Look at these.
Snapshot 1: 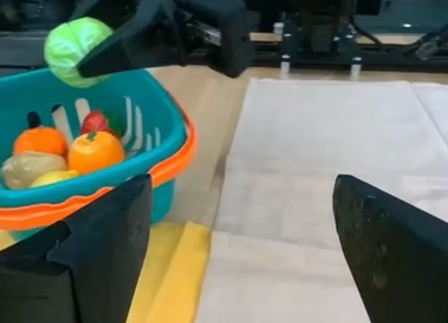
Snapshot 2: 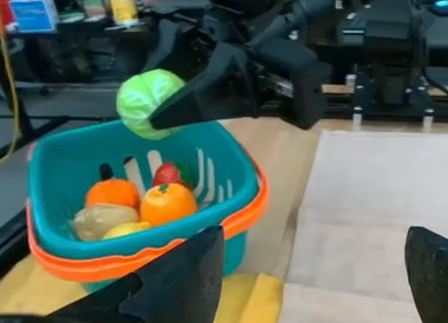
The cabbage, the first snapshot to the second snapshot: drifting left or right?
right
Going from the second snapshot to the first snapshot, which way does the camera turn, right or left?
right
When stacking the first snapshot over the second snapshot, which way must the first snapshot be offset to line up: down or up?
down
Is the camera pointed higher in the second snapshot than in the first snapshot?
yes
